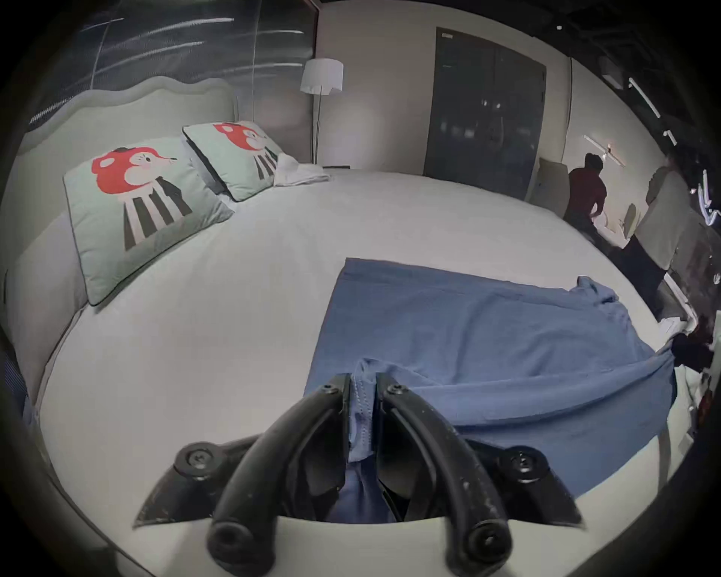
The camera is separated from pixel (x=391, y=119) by 1.88 m.
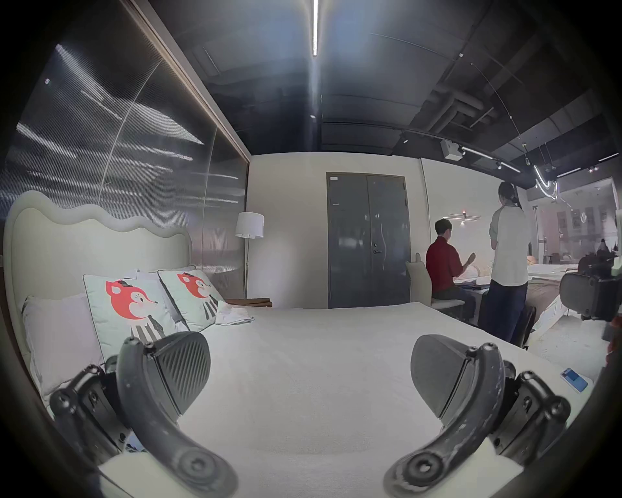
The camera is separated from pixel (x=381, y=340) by 0.73 m.
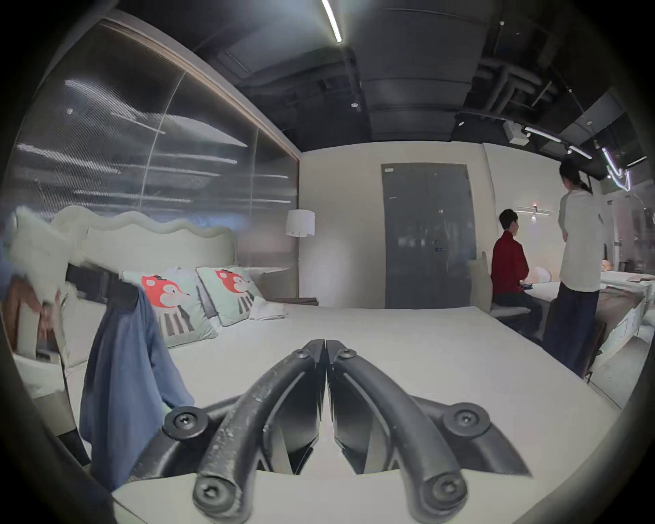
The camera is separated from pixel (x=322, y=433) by 0.29 m.
